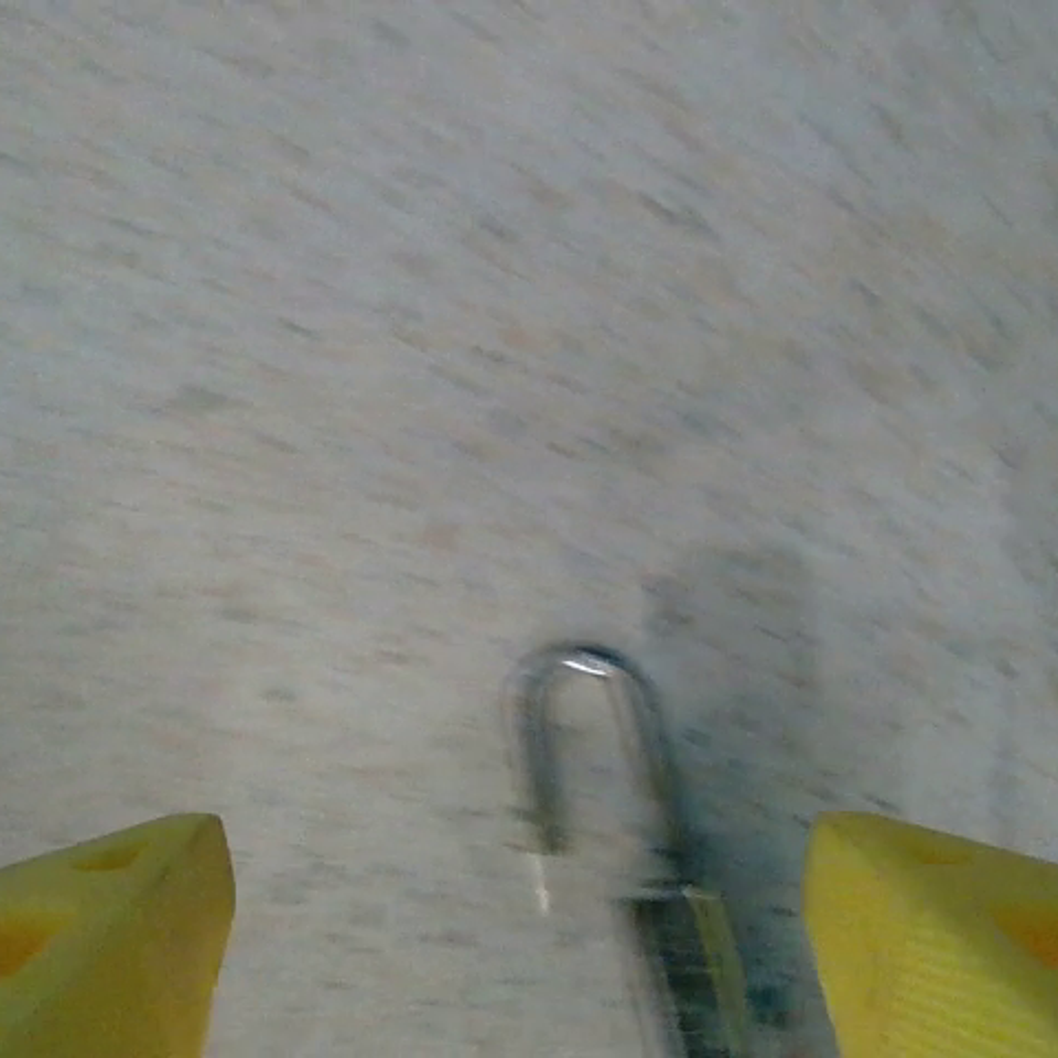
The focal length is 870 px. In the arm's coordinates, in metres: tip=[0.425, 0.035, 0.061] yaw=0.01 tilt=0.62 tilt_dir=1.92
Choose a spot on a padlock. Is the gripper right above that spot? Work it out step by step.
Padlock: pixel (688, 979)
Going straight down, the gripper lands at: (592, 776)
Error right in the picture ≈ 0.015 m
Error up in the picture ≈ -0.030 m
Picture right, in the arm's axes = (cos(yaw), sin(yaw)) = (cos(0.01), sin(0.01)) = (1.000, 0.010)
Picture up, in the arm's axes = (-sin(yaw), cos(yaw)) = (-0.010, 1.000)
Move = error right × picture right + error up × picture up = 0.015 × (1.000, 0.010) + (-0.030) × (-0.010, 1.000) = (0.015, -0.030) m
Goal = tip + move = (0.425, 0.035) + (0.015, -0.030) = (0.440, 0.005) m
Length of the move = √(0.015² + (-0.030)²) = 0.034 m
Lined up (within 0.02 m)? 0.034 ≥ 0.02, so no
